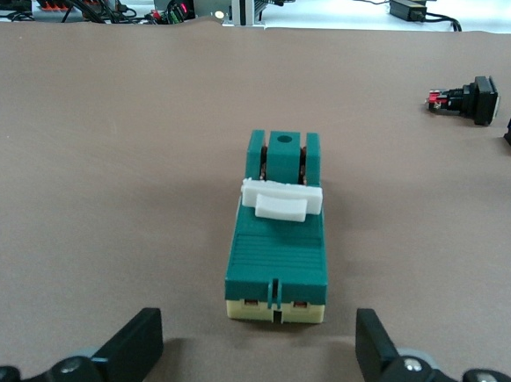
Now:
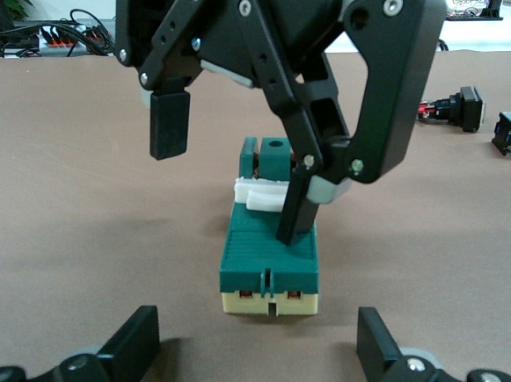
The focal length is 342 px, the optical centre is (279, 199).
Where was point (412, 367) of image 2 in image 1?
on the gripper
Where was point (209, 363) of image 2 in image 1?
[213, 372]
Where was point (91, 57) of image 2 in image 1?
[87, 24]
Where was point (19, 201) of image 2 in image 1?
[15, 186]
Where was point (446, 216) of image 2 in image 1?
[455, 218]
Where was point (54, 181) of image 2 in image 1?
[52, 165]
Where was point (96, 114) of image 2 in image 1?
[94, 91]
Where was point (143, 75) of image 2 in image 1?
moved
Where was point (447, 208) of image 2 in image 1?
[456, 210]
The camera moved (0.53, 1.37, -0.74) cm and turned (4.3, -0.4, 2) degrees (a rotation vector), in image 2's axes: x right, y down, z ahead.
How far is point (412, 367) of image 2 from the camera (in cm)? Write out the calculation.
In image 1: it moves with the camera, so can't triangulate
Estimated depth ≈ 10.3 cm
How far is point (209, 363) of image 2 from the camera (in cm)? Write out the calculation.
In image 1: (213, 372)
Lens distortion: small
Without the rotation = (213, 372) rotated by (-4.3, 0.4, -2) degrees = (219, 408)
Parallax in y = 408 − 363 = 45 px
Pixels from centre = 408 − 199 = 209 px
Depth = (focal length × move down − pixels from centre × move ahead) ÷ parallax = (342 × 1.37 − 209 × (-0.74)) ÷ 45 = (468.54 − (-154.66)) ÷ 45 = 623.2 ÷ 45 = 13.8 cm
